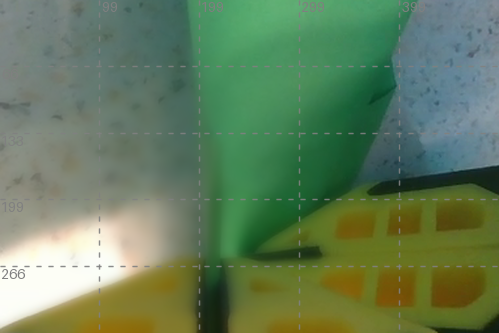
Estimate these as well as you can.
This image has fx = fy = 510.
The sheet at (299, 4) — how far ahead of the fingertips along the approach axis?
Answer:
53 mm
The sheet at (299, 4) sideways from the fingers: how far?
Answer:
20 mm to the right
